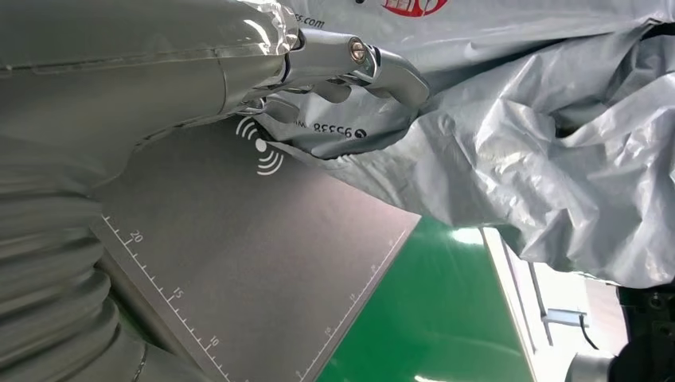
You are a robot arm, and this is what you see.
Can you measure the surface at (165, 332) to the white wireless symbol at (263, 146) in centimeters? Answer in JSON.
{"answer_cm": 14.8}
depth from camera for the white wireless symbol at (263, 146)
Use centimeters. Answer in JSON.
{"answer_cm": 27.8}
distance camera the surface at (143, 304)
Use centimeters. Answer in JSON.
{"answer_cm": 20.3}
Distance of the surface at (165, 332) from the lens in centimeters? Answer in JSON.
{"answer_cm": 21.0}
